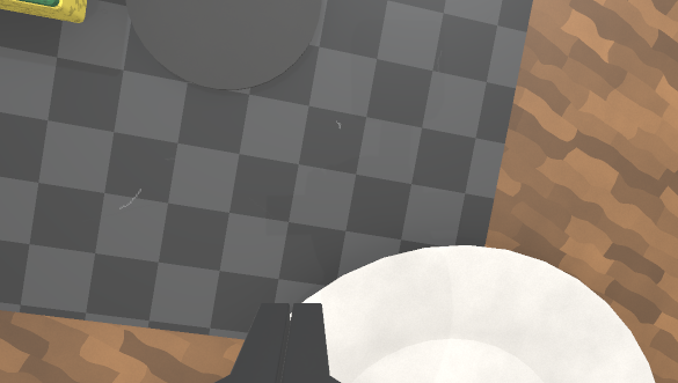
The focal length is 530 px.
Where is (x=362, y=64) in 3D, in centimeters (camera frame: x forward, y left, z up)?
(27.8, -1.2, 6.7)

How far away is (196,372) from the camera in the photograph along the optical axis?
28.4 cm

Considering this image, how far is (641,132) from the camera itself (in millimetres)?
303

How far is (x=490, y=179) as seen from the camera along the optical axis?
0.960 ft

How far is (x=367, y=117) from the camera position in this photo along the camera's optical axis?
11.07 inches

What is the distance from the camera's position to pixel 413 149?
0.937 feet

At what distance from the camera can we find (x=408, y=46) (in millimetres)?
280

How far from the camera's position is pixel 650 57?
29.9cm

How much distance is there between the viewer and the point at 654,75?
30.1cm

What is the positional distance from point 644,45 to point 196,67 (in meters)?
0.248

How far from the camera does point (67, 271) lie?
269mm

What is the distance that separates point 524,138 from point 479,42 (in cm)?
5.9

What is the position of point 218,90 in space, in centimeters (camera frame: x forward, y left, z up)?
(27.0, 6.1, 5.1)

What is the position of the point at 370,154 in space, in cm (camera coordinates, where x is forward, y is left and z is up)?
(28.3, -1.7, 2.0)
